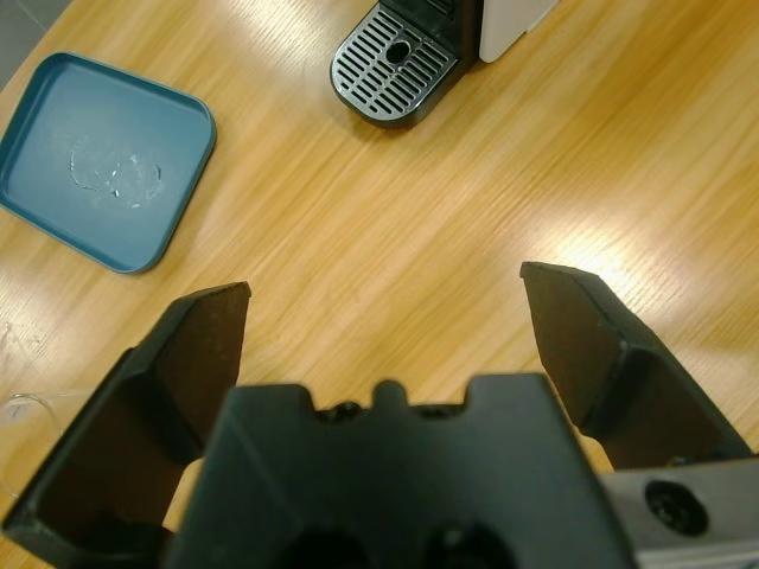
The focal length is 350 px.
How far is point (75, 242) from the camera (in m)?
0.33
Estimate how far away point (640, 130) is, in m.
0.26
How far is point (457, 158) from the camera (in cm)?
27.8
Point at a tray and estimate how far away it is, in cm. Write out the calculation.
Location: (107, 147)
Opposite edges: (62, 240), (138, 77)
Size in the image = sqrt((138 - 62)^2 + (240 - 77)^2) = 180 px
Actual size: about 17.1 cm
Depth = focal length * actual size / size in the image = 350 * 17.1 / 180 = 33.3 cm
